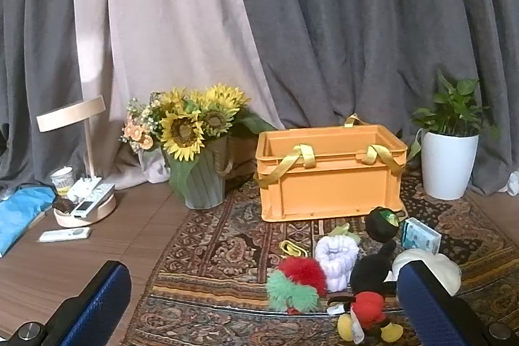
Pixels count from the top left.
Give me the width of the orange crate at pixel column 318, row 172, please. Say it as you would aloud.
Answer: twenty-nine centimetres
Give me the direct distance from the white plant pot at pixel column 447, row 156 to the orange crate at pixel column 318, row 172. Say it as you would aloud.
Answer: twenty-nine centimetres
